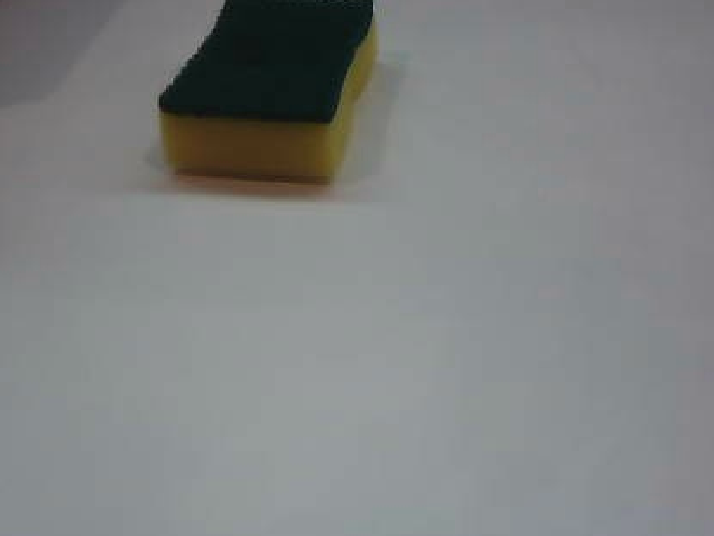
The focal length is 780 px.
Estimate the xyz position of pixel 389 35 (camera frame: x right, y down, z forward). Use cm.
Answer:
(1.6, -11.6, 40.6)

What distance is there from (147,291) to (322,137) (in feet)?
0.288

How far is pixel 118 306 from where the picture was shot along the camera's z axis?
10.39 inches

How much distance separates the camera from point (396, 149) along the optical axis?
330 millimetres

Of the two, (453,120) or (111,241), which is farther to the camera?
(453,120)

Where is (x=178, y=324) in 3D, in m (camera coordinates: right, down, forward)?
(-0.059, 0.019, 0.257)

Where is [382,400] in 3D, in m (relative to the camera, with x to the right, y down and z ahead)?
(0.008, 0.039, 0.230)

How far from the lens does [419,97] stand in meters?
0.361

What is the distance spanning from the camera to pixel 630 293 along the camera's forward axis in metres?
0.262

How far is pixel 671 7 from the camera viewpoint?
1.368ft

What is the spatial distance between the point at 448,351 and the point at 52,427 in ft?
0.398

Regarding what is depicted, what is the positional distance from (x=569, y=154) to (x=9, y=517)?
24.1 centimetres

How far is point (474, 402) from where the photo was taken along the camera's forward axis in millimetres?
229

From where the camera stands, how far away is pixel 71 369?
0.798ft

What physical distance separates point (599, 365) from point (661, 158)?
11.7 cm

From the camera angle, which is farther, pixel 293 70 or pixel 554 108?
pixel 554 108

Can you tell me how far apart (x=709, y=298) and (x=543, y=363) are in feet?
0.205

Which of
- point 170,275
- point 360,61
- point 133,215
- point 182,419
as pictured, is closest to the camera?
point 182,419

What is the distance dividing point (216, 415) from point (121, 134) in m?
0.168

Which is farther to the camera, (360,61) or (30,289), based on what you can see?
(360,61)

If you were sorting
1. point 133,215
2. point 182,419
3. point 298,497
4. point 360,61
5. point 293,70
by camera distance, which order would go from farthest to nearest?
1. point 360,61
2. point 293,70
3. point 133,215
4. point 182,419
5. point 298,497

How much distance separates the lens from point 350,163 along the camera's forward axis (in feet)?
1.062

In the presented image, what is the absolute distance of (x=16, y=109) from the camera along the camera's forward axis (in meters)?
0.365
